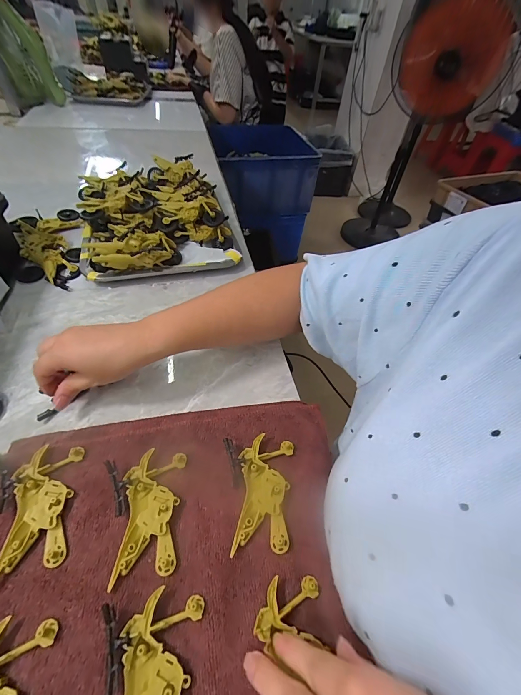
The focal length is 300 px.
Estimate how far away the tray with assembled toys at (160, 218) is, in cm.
57.2
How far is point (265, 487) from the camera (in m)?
0.28
